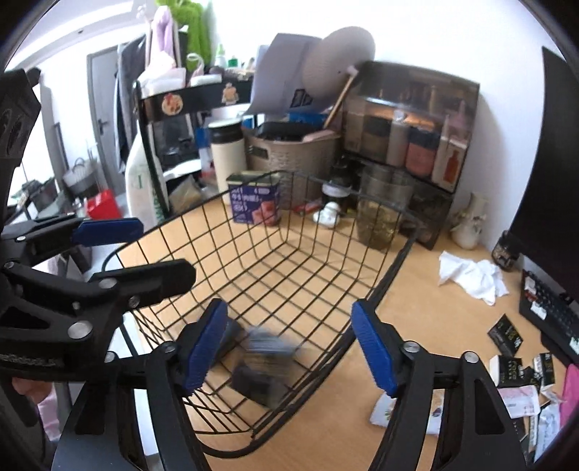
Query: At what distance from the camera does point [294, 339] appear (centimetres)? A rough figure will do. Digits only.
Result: 23
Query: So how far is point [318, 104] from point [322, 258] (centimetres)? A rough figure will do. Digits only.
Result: 36
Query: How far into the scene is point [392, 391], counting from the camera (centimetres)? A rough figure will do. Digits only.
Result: 6
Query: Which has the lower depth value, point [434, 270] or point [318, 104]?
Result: point [434, 270]
